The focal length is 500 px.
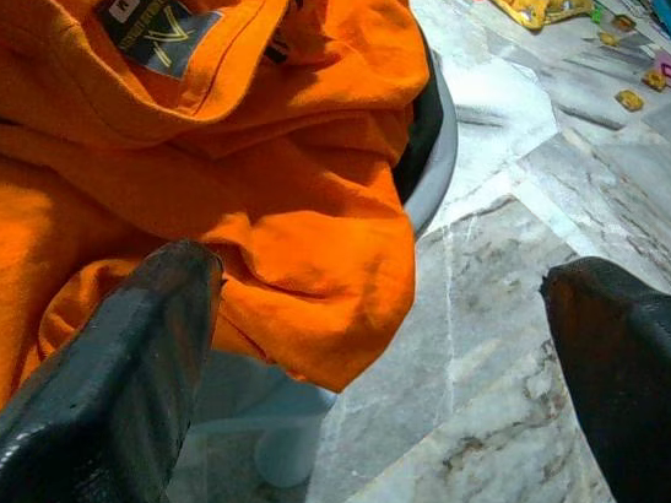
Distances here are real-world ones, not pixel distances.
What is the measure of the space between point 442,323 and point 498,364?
0.12 meters

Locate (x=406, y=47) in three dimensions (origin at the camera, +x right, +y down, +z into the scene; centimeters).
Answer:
(3.5, -10.2, 24.7)

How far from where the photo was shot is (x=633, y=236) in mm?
1139

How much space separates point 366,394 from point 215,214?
26.18 inches

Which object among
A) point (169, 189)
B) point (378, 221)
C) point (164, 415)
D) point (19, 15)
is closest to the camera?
point (164, 415)

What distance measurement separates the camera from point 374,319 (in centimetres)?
17.4

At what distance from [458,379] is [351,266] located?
2.345 ft

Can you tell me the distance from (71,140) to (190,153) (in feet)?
0.12

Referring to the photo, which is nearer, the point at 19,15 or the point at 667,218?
the point at 19,15

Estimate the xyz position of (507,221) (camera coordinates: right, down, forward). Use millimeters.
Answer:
(373, -65, 1070)

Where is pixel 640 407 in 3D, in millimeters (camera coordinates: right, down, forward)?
(44, 23, 70)

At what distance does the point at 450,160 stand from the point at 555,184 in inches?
40.34

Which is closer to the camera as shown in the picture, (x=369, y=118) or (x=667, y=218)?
(x=369, y=118)

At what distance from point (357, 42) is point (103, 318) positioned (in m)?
0.21

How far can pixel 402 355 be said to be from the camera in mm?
836

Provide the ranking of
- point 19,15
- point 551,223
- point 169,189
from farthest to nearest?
point 551,223, point 169,189, point 19,15

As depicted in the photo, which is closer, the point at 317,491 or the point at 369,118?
the point at 369,118

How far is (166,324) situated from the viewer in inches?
2.76

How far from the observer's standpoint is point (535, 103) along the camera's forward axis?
1.35 m

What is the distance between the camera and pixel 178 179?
0.16m

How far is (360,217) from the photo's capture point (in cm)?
20.7

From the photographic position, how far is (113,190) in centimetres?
15.4

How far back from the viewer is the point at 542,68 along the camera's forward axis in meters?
1.47
